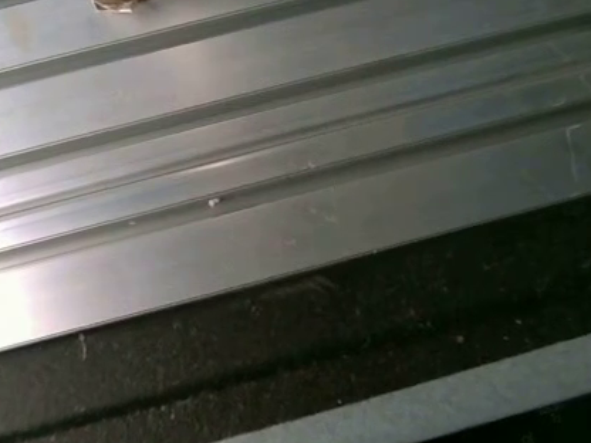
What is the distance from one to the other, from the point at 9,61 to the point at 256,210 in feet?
0.43

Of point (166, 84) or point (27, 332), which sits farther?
point (166, 84)

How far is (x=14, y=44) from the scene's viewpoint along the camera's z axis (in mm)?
243

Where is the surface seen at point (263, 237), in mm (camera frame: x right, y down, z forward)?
(-14, 7, 237)

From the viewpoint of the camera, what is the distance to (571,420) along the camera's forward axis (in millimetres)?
203

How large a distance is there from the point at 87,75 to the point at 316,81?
10.1 cm

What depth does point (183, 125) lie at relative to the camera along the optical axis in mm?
243

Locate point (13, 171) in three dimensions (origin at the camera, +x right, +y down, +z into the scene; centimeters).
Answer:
(-12.2, -2.2, 23.3)

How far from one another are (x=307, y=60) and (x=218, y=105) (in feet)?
0.15

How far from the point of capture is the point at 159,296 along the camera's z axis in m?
0.23

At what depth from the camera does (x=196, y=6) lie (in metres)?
0.25

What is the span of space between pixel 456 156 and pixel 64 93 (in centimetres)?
17.4

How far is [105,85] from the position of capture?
24.3 centimetres

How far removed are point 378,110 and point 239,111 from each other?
61 mm

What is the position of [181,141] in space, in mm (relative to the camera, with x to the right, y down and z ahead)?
(-50, -35, 241)

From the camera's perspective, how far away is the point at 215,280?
233 mm

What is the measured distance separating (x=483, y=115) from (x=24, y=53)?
8.08 inches

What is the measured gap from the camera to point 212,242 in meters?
0.23

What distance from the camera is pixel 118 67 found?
0.803 ft

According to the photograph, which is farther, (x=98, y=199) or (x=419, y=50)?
(x=419, y=50)
